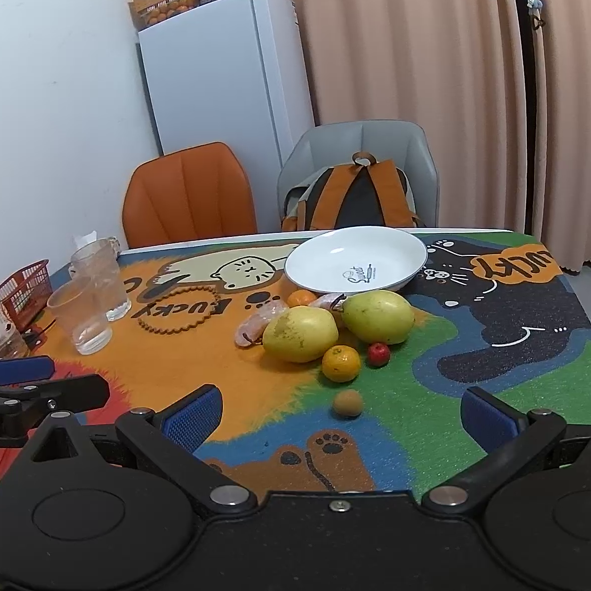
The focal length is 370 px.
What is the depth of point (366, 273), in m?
0.550
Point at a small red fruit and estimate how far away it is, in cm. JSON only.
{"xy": [378, 354], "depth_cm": 38.6}
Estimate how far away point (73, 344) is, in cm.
46.5
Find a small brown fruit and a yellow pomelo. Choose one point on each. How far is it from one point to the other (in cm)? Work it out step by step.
Small brown fruit: at (347, 403), depth ≈ 33.5 cm
Yellow pomelo: at (298, 333), depth ≈ 38.1 cm
Gap in the image plane ≈ 7.8 cm
Depth gap = 38.1 − 33.5 = 4.6 cm
Distance = √(gap in the image plane² + depth gap²) = √(7.8² + 4.6²) = 9.1 cm
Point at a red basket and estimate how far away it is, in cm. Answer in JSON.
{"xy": [25, 294], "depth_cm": 62.7}
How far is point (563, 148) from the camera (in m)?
1.378
